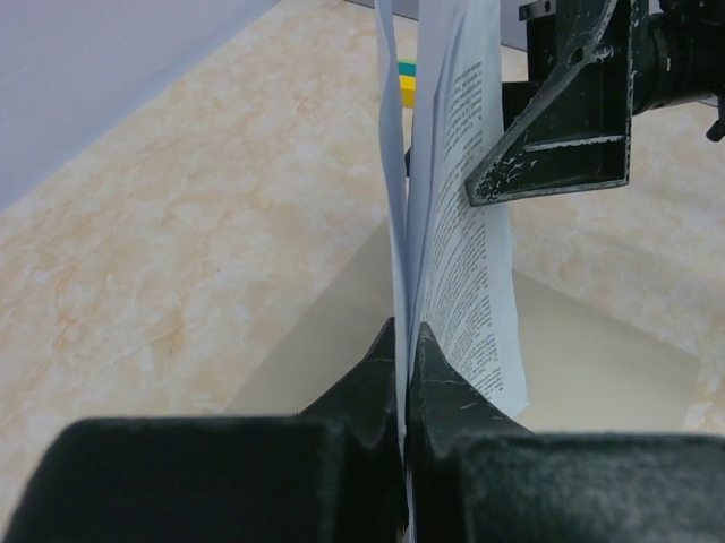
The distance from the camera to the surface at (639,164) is 51 centimeters.
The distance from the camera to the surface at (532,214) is 48 centimeters.
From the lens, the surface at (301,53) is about 66 centimeters away.
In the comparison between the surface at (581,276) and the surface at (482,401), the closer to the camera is the surface at (482,401).
